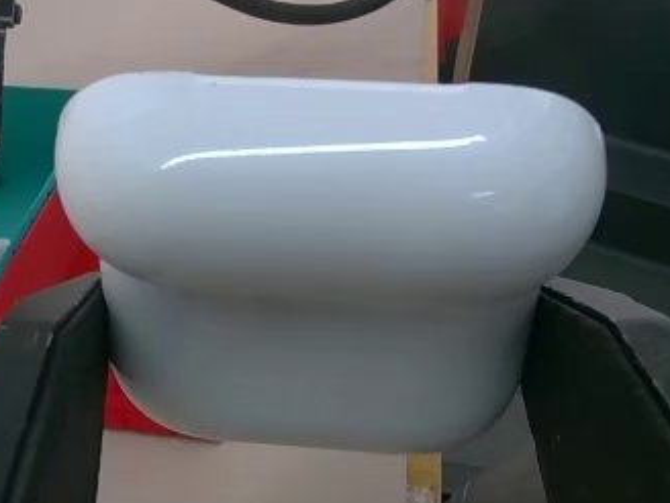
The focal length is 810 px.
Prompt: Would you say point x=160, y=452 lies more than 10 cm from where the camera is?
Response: yes

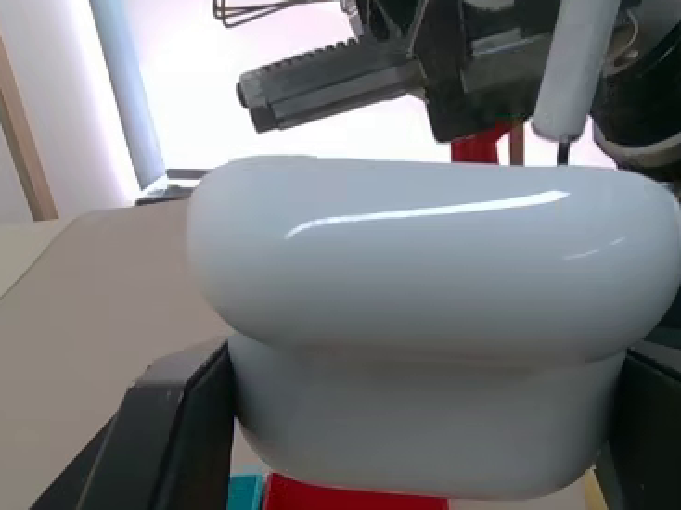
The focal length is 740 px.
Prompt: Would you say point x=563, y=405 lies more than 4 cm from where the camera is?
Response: yes

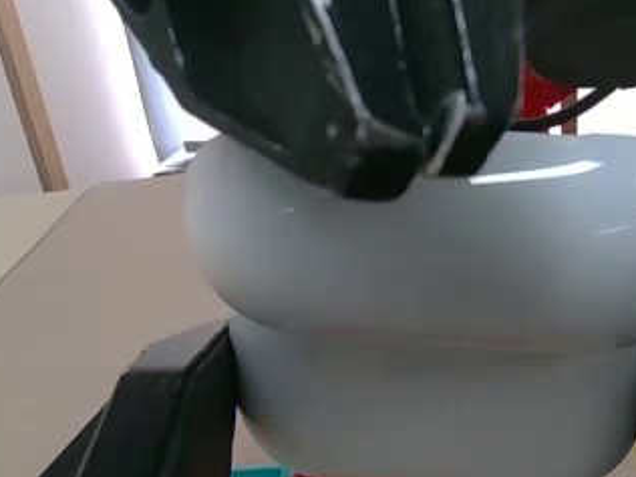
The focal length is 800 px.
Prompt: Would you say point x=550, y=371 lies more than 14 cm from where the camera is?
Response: no

